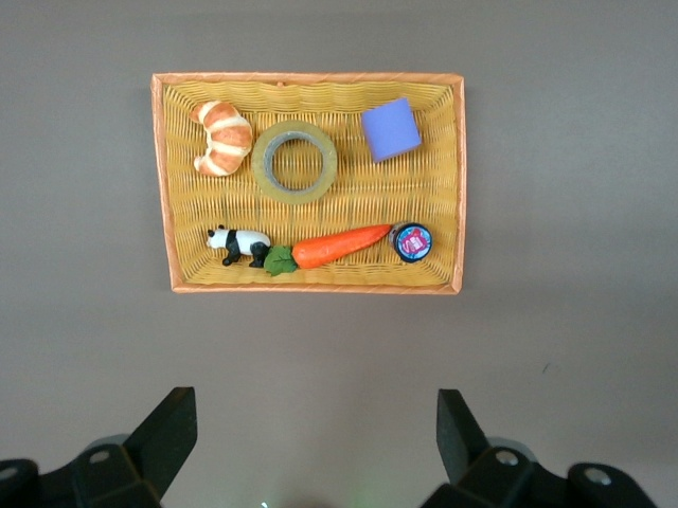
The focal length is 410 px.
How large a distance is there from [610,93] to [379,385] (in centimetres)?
54.5

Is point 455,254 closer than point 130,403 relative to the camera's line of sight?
Yes

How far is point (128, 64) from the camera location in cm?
57.0

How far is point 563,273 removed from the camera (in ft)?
2.027

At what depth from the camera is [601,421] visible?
2.158ft

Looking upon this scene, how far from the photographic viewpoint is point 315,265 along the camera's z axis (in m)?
0.586

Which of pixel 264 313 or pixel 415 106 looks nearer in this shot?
pixel 415 106

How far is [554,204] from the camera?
601 mm

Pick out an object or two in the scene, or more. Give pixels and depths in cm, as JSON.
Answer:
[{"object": "yellow basket", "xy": [307, 77], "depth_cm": 51.3}]

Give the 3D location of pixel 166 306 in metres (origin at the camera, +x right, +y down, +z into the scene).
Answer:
(-0.269, 0.073, 0.628)

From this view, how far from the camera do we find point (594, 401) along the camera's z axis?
65.2 cm

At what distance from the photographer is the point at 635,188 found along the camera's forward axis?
1.957ft

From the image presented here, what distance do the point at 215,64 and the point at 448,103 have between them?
326 millimetres

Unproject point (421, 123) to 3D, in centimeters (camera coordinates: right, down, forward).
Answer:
(10.9, -18.8, 57.0)

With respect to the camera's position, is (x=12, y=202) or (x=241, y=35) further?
(x=12, y=202)

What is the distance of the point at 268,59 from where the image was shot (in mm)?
570

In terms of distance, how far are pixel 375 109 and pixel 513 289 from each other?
1.108ft

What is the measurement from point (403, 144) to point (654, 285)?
0.451m
